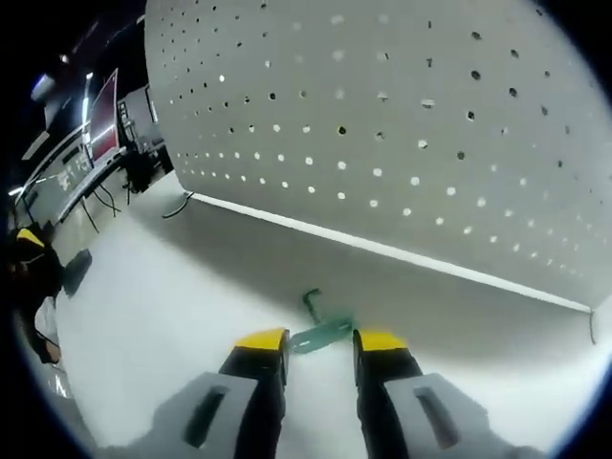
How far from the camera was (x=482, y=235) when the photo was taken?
0.116m

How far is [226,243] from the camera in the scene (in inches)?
7.69

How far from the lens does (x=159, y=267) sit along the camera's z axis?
17.4cm

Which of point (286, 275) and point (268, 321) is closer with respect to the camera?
point (268, 321)

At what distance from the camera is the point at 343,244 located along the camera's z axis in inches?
7.31

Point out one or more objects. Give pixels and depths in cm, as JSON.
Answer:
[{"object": "pegboard", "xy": [382, 116], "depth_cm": 10.0}]

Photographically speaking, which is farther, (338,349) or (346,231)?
(346,231)

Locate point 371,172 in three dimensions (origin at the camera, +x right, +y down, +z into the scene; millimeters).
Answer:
(36, -42, 129)

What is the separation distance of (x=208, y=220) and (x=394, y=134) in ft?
0.728

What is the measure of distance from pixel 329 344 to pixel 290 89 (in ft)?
0.568

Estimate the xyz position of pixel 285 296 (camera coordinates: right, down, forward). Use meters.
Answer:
(-0.025, 0.048, 0.150)

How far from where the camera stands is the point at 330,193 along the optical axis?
0.157 metres

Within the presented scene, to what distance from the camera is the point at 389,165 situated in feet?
0.394

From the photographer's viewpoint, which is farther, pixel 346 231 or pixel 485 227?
pixel 346 231

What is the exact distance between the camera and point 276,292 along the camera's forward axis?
0.502 ft

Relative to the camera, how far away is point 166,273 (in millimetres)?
168

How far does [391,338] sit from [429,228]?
86 mm

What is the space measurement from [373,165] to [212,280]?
0.532 feet
